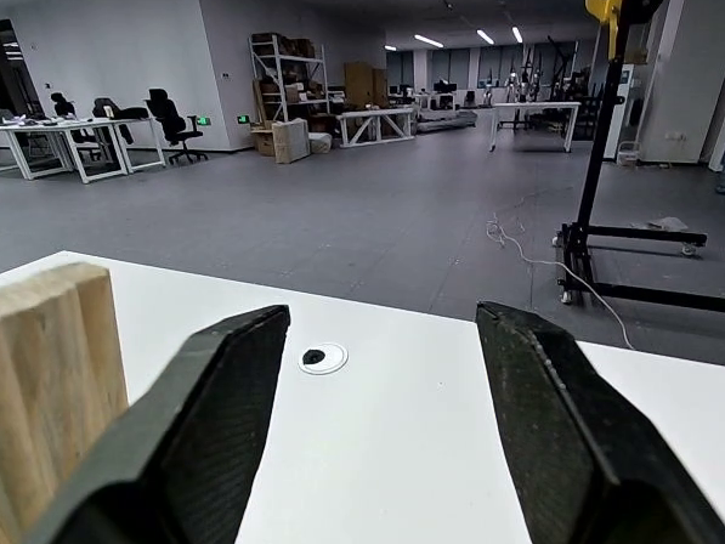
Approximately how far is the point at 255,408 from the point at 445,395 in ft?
1.06

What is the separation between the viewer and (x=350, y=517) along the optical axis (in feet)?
0.87

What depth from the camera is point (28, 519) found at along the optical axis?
107mm

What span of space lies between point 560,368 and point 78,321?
12.5cm

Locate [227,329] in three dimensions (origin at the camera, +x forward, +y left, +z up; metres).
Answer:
(0.076, 0.028, -0.012)

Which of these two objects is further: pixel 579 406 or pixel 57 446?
pixel 57 446

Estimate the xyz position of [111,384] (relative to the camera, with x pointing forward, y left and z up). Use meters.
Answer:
(0.125, 0.084, -0.038)

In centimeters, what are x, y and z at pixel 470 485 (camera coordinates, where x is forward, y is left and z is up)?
(28.2, -8.6, -17.0)

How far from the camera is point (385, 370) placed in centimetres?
40.7

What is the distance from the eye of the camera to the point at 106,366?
0.397 feet

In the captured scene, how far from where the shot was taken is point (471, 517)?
0.26 meters

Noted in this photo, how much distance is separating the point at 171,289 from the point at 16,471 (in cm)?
55.9

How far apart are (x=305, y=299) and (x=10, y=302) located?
1.531 feet

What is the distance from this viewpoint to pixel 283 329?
10.1cm

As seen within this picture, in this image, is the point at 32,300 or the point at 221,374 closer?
the point at 221,374

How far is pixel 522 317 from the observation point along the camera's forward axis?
0.261 feet

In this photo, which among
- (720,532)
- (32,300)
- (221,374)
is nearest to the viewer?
(720,532)

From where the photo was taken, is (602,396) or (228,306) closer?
(602,396)

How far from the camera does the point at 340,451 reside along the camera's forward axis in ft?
1.04

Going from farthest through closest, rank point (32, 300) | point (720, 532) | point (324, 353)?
point (324, 353) > point (32, 300) > point (720, 532)

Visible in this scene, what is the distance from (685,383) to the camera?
35.9 centimetres

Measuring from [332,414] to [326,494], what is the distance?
81 millimetres

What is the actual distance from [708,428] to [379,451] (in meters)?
0.30
